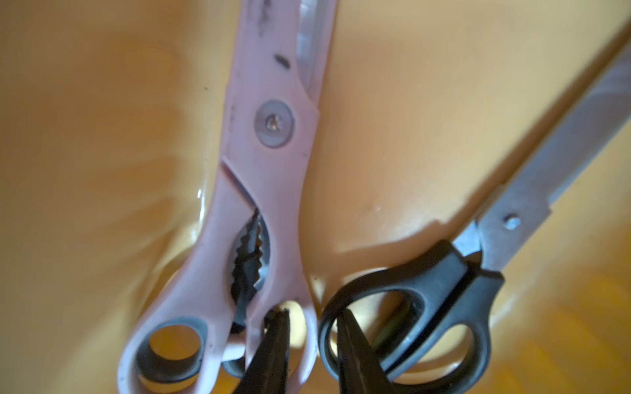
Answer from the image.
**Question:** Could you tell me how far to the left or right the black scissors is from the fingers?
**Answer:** 5.2cm right.

